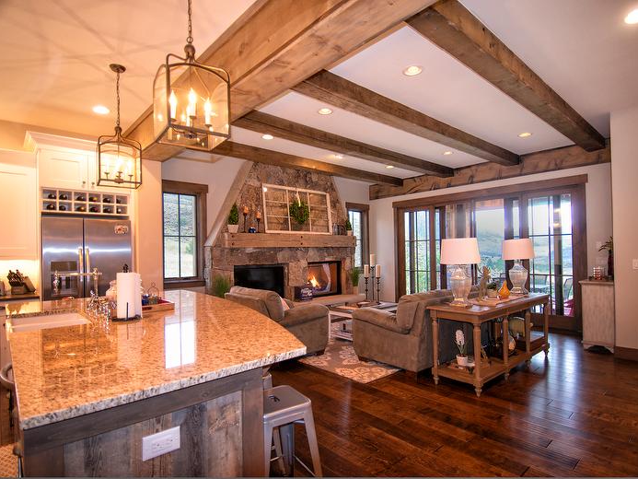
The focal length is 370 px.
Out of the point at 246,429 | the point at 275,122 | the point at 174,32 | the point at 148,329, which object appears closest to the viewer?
the point at 246,429

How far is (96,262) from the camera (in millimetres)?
4293

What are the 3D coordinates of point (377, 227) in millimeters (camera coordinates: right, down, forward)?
(1356, -292, 8677)

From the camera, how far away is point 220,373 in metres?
1.34

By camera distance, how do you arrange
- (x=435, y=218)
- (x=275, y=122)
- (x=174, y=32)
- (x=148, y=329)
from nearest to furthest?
(x=148, y=329)
(x=174, y=32)
(x=275, y=122)
(x=435, y=218)

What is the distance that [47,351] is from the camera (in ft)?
5.19

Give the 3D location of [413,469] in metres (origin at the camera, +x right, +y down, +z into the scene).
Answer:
(0.57, 1.39, 2.24)

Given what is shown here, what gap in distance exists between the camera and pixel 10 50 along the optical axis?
9.31 feet

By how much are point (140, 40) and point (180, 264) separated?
12.2 feet

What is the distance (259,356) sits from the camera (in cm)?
147

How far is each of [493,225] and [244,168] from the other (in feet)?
15.1

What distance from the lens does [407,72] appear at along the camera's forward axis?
3335 mm

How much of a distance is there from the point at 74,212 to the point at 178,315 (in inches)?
111

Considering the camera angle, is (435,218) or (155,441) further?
(435,218)

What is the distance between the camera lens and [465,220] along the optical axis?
280 inches

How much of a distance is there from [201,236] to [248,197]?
3.39 feet

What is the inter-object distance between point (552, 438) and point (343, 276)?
5421mm

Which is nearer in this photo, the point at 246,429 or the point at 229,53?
the point at 246,429

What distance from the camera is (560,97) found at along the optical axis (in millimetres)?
3934

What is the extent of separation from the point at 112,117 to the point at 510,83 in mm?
4132

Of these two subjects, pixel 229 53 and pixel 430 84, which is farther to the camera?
pixel 430 84

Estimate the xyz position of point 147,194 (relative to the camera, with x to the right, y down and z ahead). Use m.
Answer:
(-2.15, -0.56, 4.70)

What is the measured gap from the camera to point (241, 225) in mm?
6237
